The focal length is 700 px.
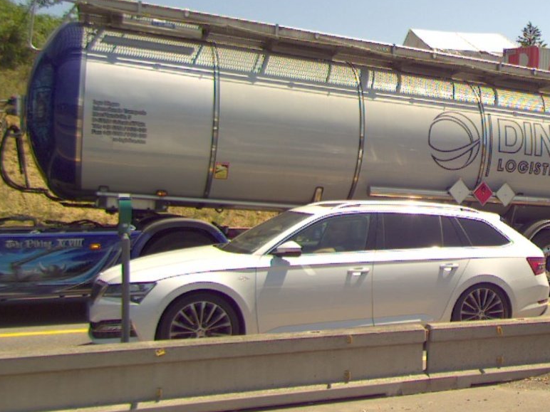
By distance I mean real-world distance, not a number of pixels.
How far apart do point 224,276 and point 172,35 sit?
4.37 m

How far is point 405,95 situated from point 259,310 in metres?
4.84

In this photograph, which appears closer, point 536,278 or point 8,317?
point 536,278

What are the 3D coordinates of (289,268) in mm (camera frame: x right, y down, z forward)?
(155, 558, 6692)

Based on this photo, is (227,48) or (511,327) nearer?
(511,327)

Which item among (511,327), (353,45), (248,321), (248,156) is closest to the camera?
(511,327)

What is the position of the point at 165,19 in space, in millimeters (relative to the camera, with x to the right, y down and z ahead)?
(-1335, -2312, 9641)

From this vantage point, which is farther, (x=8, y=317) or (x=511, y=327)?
(x=8, y=317)

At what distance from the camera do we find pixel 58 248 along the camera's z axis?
9023 mm

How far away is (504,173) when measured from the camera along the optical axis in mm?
10750

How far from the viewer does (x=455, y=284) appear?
705 cm

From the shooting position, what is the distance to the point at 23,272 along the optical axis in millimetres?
8958

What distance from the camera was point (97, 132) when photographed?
9.31 m

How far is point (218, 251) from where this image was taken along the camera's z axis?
7.00 meters

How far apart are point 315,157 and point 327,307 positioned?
3571 millimetres

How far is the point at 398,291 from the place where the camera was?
6895 millimetres

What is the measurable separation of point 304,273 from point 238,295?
2.07 feet

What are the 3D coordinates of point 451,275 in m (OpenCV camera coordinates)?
(1.80, 0.69, 7.04)

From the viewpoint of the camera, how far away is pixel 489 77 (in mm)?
11306

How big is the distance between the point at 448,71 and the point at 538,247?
4507mm

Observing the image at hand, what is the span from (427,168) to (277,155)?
2.28m

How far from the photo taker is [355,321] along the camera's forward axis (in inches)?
268

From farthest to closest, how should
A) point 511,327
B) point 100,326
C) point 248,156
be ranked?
point 248,156 → point 100,326 → point 511,327
